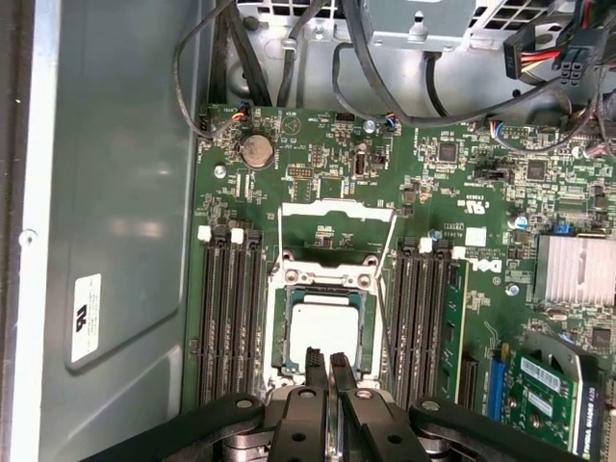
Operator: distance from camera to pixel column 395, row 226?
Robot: 0.252 metres
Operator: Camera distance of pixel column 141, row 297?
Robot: 0.190 metres
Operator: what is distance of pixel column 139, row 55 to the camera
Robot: 0.171 metres
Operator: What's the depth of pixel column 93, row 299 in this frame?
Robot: 0.147 metres
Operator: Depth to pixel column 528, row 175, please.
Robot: 0.250 metres
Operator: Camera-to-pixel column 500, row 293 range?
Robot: 0.253 metres
